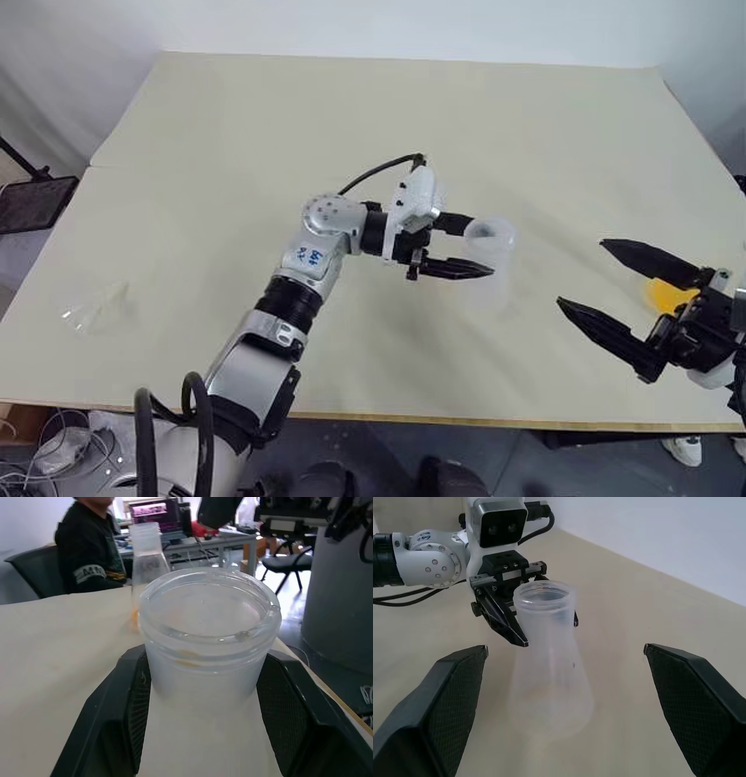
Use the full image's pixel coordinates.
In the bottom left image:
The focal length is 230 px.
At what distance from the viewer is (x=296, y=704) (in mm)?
64

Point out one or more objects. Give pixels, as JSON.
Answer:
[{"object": "seated person", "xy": [87, 547]}]

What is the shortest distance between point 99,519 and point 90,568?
245 mm

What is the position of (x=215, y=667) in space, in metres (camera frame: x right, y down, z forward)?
(0.009, 0.009, 0.070)

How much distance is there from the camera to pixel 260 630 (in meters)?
0.070

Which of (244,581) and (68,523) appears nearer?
(244,581)

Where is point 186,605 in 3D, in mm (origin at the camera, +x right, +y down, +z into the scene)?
(0, -13, 90)

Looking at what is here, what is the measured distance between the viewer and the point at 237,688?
0.081 m

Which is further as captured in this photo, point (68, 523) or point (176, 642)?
point (68, 523)

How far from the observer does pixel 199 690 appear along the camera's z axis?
8.0cm

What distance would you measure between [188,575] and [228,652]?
46mm

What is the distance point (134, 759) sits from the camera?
67 mm

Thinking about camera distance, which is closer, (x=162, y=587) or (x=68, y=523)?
(x=162, y=587)

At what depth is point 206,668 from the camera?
0.231ft

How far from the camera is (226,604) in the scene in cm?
9.0

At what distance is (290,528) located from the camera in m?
0.192

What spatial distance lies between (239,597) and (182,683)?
0.132ft

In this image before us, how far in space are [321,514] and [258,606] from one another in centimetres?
15.3
